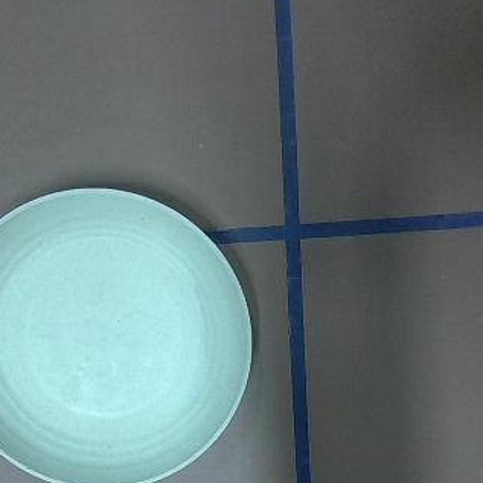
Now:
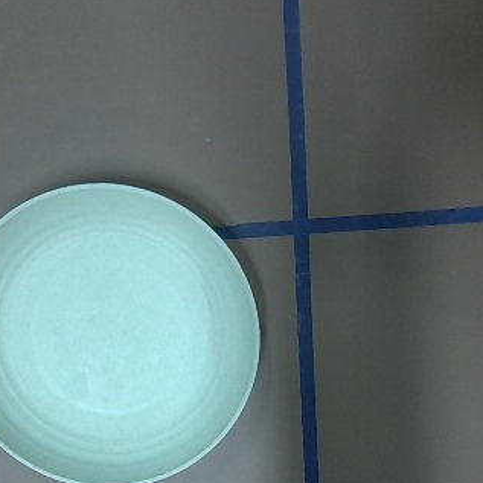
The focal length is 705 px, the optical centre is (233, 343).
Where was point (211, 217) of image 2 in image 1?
[203, 222]
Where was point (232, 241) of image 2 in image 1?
[224, 246]
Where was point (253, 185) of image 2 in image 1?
[245, 190]
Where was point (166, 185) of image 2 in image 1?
[160, 190]
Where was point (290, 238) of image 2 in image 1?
[282, 243]
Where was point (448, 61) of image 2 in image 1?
[437, 69]
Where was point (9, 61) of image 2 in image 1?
[5, 67]
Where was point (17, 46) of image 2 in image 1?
[12, 52]
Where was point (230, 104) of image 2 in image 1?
[223, 110]
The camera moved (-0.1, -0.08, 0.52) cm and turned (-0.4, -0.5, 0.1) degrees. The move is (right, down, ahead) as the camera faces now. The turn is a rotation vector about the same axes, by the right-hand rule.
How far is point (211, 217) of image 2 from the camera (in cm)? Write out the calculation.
Match in image 1: (203, 222)
Lens distortion: small
Without the rotation = (203, 222) rotated by (0.4, 0.5, -0.1) degrees = (209, 217)
Shift in x = 209 − 211 = -2 px, too small to triangulate
Estimated depth ≈ 46.8 cm
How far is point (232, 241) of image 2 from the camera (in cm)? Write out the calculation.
Match in image 1: (224, 246)
Lens distortion: small
Without the rotation = (224, 246) rotated by (0.4, 0.5, -0.1) degrees = (230, 241)
Shift in x = 230 − 232 = -2 px, too small to triangulate
Estimated depth ≈ 47.1 cm
